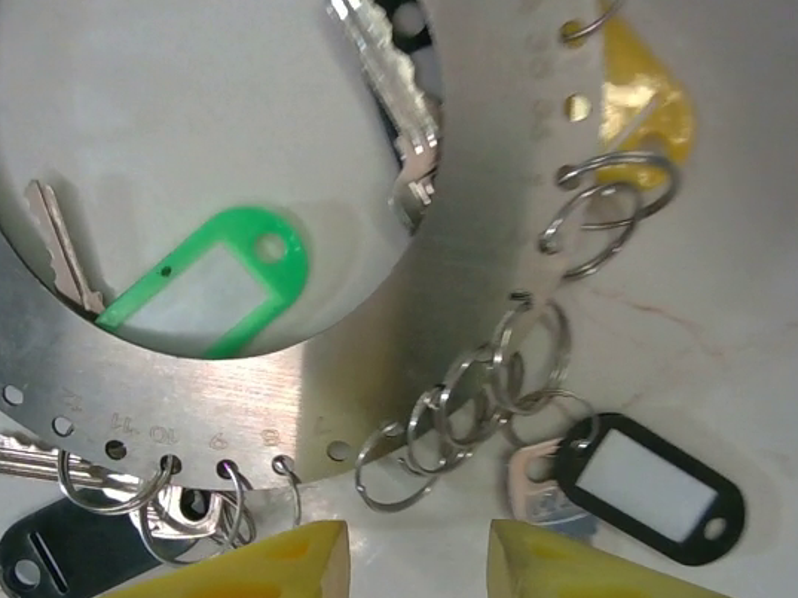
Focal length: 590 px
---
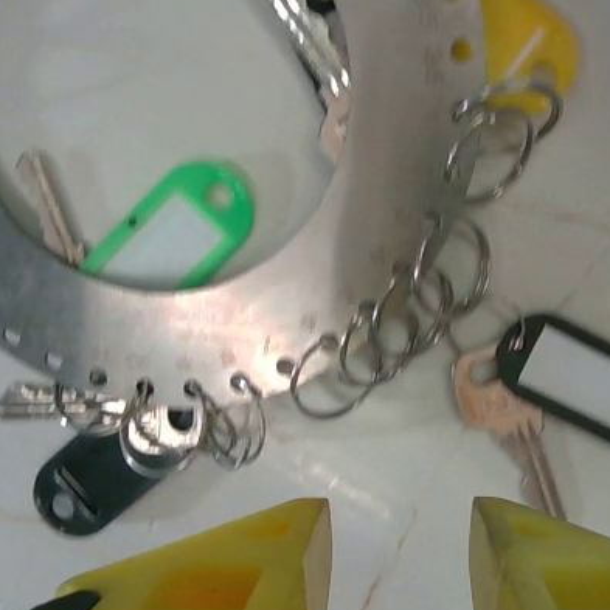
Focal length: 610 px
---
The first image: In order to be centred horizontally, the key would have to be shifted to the right.
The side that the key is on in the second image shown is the right.
